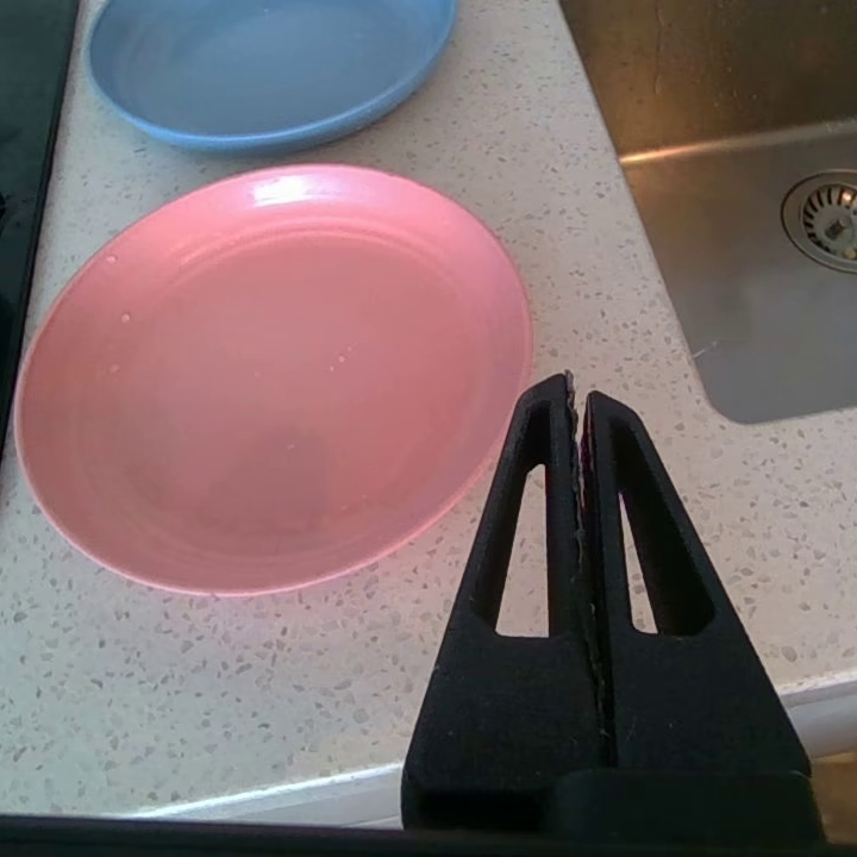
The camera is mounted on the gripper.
Which half of the frame is the worse place to drop a tool that must not touch the blue plate at column 241, row 75, left or right? Left
To set a cup down right next to the blue plate at column 241, row 75, which side of the image should it go on, left or right? Left
